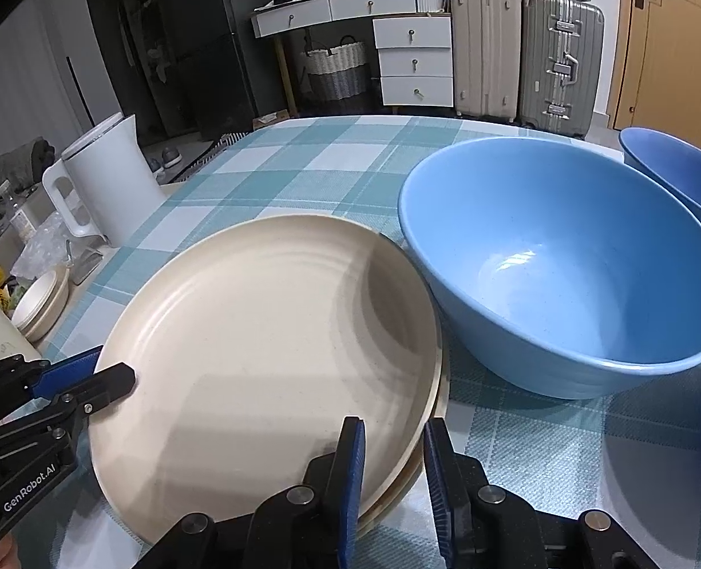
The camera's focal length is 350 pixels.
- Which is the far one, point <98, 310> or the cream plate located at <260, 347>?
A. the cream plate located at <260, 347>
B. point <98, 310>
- B.
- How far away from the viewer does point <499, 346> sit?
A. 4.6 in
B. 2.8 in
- A.
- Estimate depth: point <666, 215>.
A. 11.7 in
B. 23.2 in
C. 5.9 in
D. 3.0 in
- C.
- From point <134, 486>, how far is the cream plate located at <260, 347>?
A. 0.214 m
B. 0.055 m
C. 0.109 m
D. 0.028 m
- C.
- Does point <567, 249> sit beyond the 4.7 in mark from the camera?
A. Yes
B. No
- A.
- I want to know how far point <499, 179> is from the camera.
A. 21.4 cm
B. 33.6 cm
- A.
